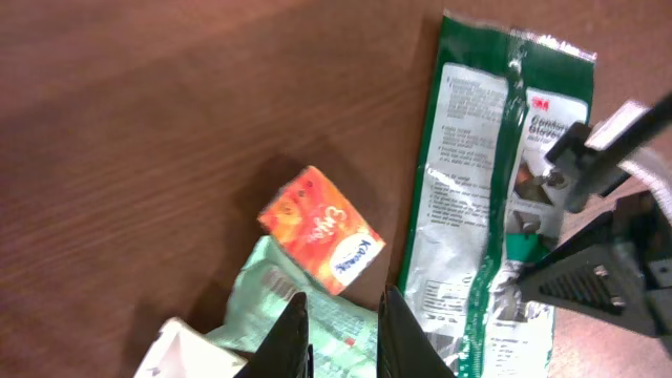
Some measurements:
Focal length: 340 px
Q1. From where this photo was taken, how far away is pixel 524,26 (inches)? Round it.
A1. About 11 inches

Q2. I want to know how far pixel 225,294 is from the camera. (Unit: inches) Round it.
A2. About 9 inches

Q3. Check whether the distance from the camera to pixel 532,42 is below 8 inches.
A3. No

